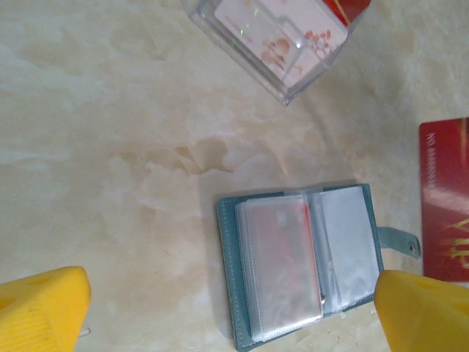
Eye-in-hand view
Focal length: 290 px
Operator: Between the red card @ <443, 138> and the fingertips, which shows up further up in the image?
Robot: the red card @ <443, 138>
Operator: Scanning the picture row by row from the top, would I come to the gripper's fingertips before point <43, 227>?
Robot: no
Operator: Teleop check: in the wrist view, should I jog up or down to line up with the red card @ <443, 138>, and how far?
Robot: up 1.1 inches
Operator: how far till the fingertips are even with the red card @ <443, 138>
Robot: approx. 2.6 inches
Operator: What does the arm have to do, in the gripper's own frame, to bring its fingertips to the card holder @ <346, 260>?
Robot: right 3.8 inches; down 3.8 inches; forward 4.6 inches
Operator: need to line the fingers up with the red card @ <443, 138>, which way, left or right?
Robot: right
